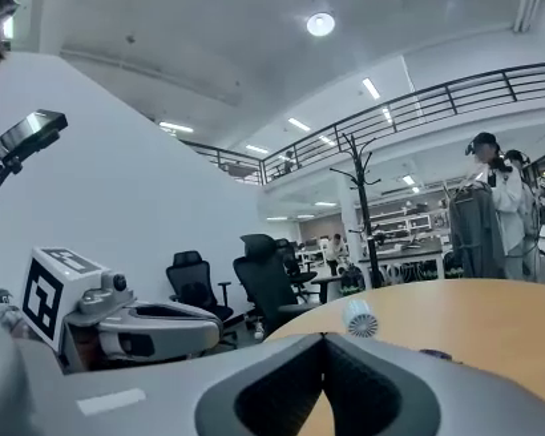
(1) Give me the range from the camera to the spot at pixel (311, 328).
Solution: 0.584 m
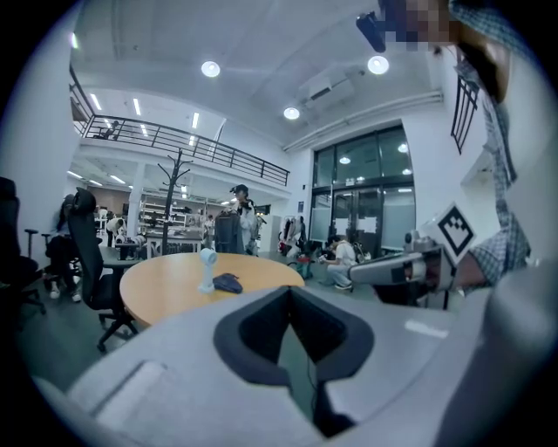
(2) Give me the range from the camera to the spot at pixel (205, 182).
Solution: 3.787 m
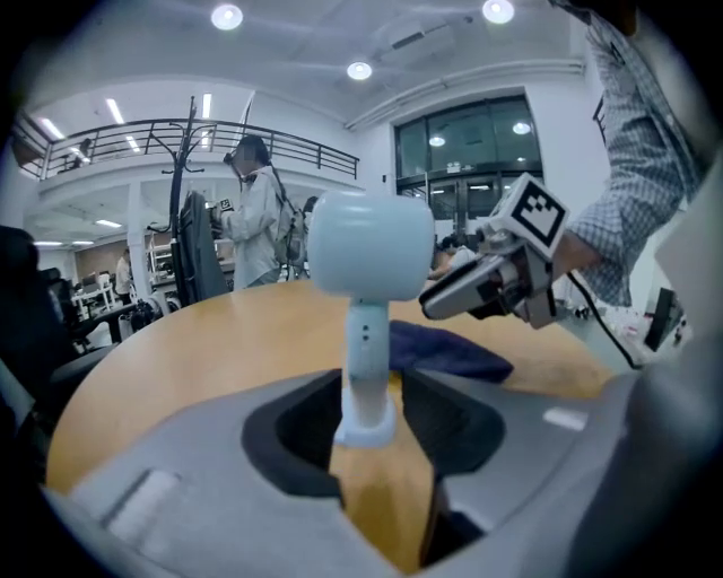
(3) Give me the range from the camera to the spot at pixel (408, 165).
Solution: 3.662 m
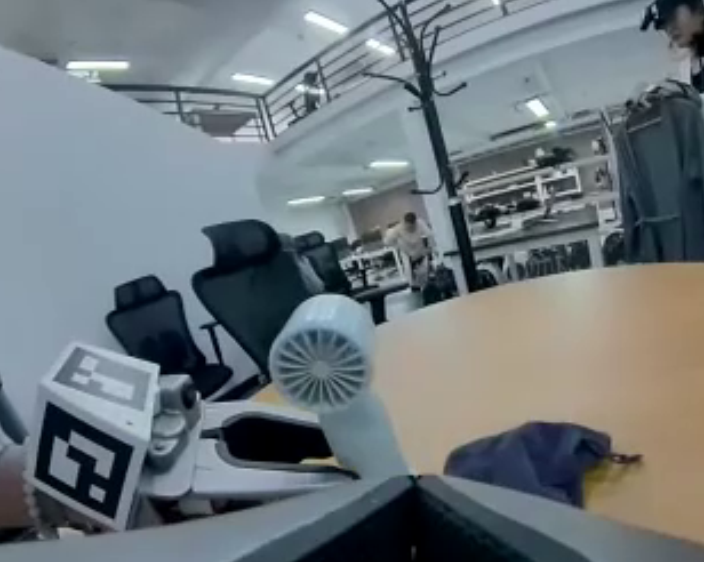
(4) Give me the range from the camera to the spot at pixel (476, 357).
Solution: 0.443 m
